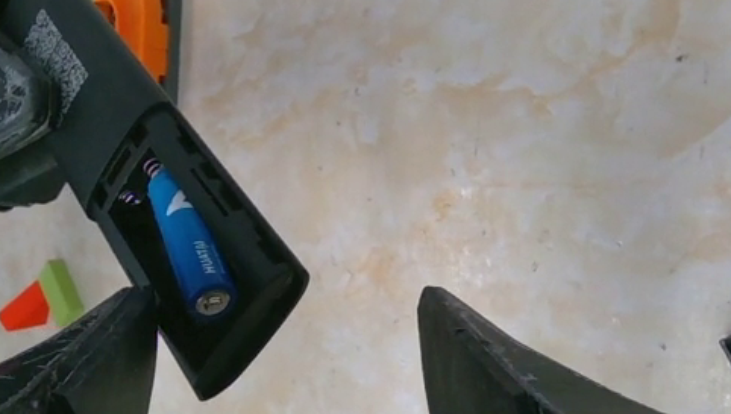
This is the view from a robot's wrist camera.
Order pixel column 308, row 252 and pixel column 181, row 122 by distance to the camera: which is closest?
A: pixel column 308, row 252
B: pixel column 181, row 122
=> B
Order pixel column 219, row 181 and pixel column 156, row 41 by distance to the camera: which is closest?
A: pixel column 219, row 181
B: pixel column 156, row 41
=> A
Order pixel column 657, row 366 and pixel column 172, row 294 by distance to the camera: which is closest?
A: pixel column 172, row 294
B: pixel column 657, row 366
=> A
how far away is pixel column 179, row 211 from the camera in this shot
A: 14.2 centimetres
B: 29.0 centimetres
C: 3.4 centimetres
D: 6.9 centimetres
=> A
